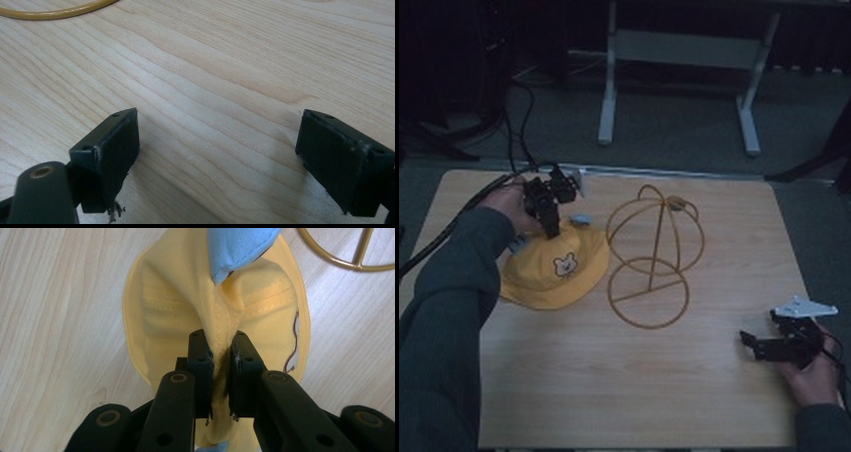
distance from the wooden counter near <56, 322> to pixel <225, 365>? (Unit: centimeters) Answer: ~22.1 cm.
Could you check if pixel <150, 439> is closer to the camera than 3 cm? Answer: No.
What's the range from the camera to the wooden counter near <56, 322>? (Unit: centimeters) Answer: ~22.7 cm.
